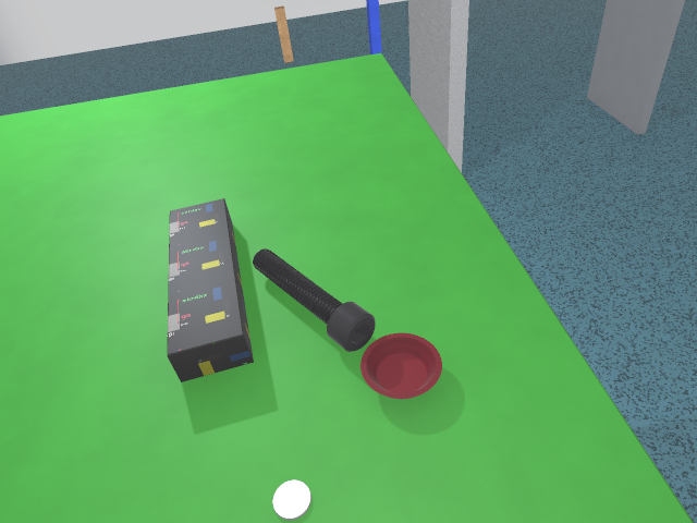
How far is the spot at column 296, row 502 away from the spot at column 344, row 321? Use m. 0.116
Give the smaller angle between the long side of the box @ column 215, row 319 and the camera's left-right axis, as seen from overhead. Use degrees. 75
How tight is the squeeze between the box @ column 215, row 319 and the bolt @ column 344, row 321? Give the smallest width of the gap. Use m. 0.014
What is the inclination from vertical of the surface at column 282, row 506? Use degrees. 90
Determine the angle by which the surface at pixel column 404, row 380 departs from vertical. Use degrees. 90
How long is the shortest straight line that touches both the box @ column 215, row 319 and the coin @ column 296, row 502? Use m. 0.095
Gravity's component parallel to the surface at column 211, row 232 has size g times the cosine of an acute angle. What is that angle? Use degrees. 90
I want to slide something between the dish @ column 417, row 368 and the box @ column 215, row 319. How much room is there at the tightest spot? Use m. 0.080
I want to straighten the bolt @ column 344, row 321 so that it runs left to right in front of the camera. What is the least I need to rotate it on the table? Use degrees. 48
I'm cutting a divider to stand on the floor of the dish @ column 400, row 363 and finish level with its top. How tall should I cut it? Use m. 0.010
